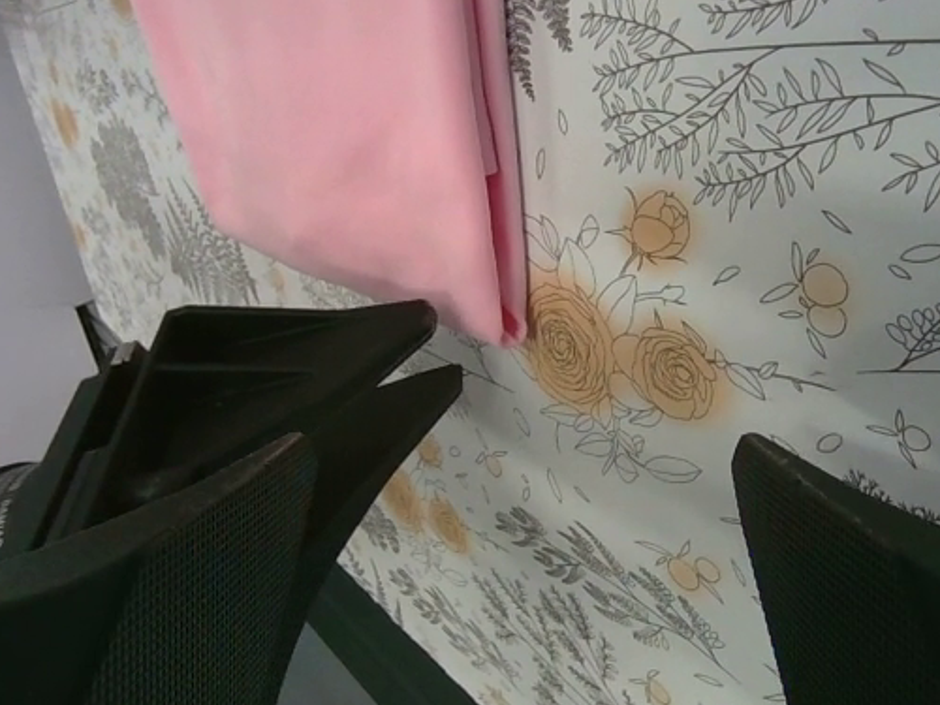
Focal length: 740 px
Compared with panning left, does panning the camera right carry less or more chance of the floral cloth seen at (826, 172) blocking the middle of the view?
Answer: more
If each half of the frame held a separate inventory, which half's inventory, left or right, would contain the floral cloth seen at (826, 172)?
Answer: right
